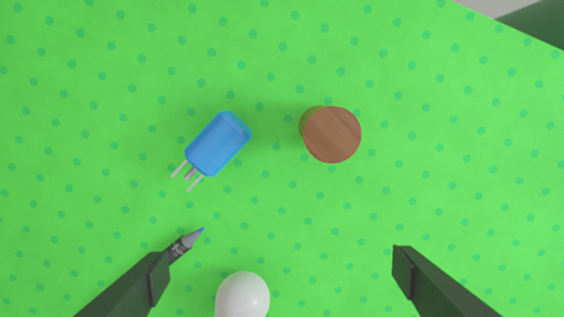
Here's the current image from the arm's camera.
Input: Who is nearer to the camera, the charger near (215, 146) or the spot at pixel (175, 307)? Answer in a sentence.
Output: That's the charger near (215, 146).
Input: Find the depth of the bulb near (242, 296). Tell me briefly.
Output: About 195 millimetres.
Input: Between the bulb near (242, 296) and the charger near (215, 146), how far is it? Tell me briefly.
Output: Around 94 millimetres.
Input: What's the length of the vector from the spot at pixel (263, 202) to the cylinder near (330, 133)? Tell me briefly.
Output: Estimated: 84 millimetres.
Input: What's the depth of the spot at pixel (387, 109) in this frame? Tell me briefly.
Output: About 206 millimetres.
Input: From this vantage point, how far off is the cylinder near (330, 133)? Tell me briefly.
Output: 153 millimetres from the camera.
